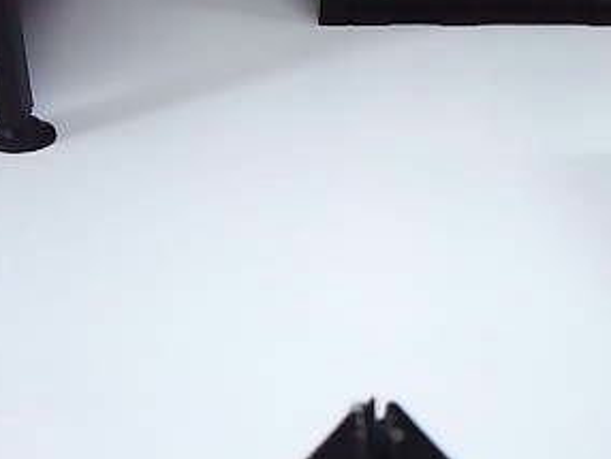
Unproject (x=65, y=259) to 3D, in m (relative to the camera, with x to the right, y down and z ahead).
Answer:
(-0.086, 0.011, 0.356)

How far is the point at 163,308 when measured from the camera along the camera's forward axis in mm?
332

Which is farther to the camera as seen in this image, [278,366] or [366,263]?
[366,263]

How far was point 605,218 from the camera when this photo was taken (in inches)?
15.20

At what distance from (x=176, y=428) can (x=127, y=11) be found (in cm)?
34.4

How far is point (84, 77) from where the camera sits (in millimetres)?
489

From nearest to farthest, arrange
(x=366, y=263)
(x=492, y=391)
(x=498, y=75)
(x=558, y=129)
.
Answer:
(x=492, y=391), (x=366, y=263), (x=558, y=129), (x=498, y=75)

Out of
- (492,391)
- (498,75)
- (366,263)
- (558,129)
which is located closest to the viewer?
(492,391)

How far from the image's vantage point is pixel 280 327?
0.324m

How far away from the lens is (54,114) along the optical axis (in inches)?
17.86

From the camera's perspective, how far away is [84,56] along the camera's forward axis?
20.07 inches

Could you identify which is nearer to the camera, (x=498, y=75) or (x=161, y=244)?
(x=161, y=244)

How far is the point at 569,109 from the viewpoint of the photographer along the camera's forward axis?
18.61 inches

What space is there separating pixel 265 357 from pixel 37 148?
0.559ft

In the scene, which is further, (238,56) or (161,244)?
(238,56)

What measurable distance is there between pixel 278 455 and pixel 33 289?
0.116 metres

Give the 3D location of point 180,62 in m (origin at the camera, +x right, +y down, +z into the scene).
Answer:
(-0.064, -0.086, 0.509)

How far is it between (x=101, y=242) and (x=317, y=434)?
128mm

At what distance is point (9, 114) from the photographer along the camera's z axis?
419 millimetres

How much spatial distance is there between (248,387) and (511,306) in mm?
99

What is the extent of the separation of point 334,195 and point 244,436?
14.2cm

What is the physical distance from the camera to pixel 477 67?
0.514 meters

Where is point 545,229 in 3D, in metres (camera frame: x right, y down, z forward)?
(0.095, 0.000, 0.379)
